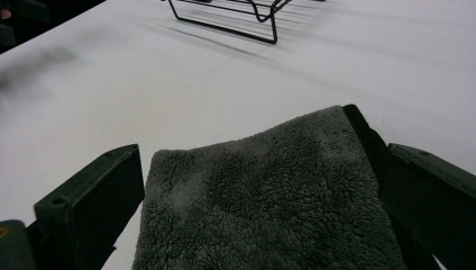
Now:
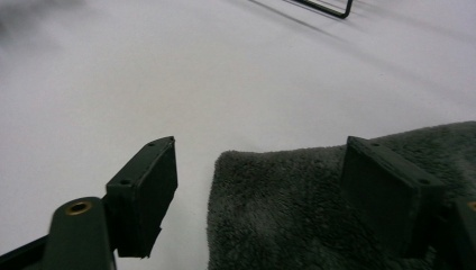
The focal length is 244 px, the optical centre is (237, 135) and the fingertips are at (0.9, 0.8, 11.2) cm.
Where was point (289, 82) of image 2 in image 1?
[226, 98]
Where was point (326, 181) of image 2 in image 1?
[228, 163]
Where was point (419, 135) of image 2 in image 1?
[296, 120]
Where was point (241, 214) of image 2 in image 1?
[166, 195]
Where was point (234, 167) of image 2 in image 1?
[162, 160]
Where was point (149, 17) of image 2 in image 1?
[125, 61]
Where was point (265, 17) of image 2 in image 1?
[213, 50]
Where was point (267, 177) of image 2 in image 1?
[188, 166]
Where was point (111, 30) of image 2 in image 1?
[94, 75]
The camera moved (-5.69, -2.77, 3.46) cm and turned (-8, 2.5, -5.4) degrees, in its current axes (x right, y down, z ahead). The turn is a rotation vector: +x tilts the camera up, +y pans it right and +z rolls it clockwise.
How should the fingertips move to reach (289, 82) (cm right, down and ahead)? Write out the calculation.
In image 1: (226, 98)
Lens distortion: small
Corrected for the turn = (226, 98) rotated by (8, -2.5, 5.4) degrees = (220, 61)
Disparity in x = 220 − 289 = -69 px
Pixels from centre = 220 − 237 = -17 px
Depth = (focal length × move right − pixels from centre × move ahead) / disparity = (244 × (-5.69) − (-17) × 3.46) / (-69) = (-1388.36 − (-58.82)) / (-69) = -1329.54 / (-69) = 19.3 cm
Right of the camera = (x − centre x) × depth / focal length = (289 − 237) × 19.3 / 244 = 4.1 cm
Down from the camera = (y − centre y) × depth / focal length = (82 − 135) × 19.3 / 244 = -4.2 cm
From the fingertips = (right, down, depth) − fingertips = (4.1, -4.2, 19.3) − (0.9, 0.8, 11.2) = (3.2, -5.0, 8.1) cm
If I closed now, would that point be between the fingertips? no
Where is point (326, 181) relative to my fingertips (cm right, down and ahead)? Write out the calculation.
In image 1: (228, 163)
Lens distortion: small
Corrected for the turn = (228, 163) rotated by (8, -2.5, 5.4) degrees = (216, 127)
Disparity in x = 216 − 326 = -110 px
Pixels from centre = 216 − 237 = -21 px
Depth = (focal length × move right − pixels from centre × move ahead) / disparity = (244 × (-5.69) − (-21) × 3.46) / (-110) = (-1388.36 − (-72.66)) / (-110) = -1315.7 / (-110) = 12.0 cm
Right of the camera = (x − centre x) × depth / focal length = (326 − 237) × 12.0 / 244 = 4.4 cm
Down from the camera = (y − centre y) × depth / focal length = (181 − 135) × 12.0 / 244 = 2.3 cm
From the fingertips = (right, down, depth) − fingertips = (4.4, 2.3, 12.0) − (0.9, 0.8, 11.2) = (3.5, 1.5, 0.8) cm
If I closed now, would that point be between the fingertips? maybe
